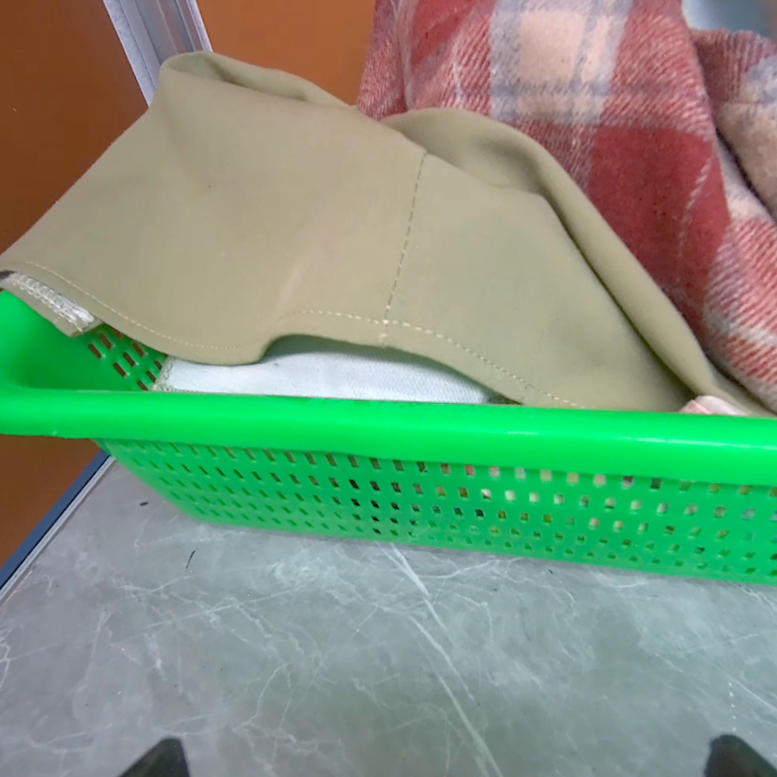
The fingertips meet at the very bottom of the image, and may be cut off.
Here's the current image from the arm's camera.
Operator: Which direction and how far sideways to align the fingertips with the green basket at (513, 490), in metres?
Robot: Right by 0.020 metres.
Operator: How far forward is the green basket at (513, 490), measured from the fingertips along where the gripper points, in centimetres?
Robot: 7.6 centimetres.
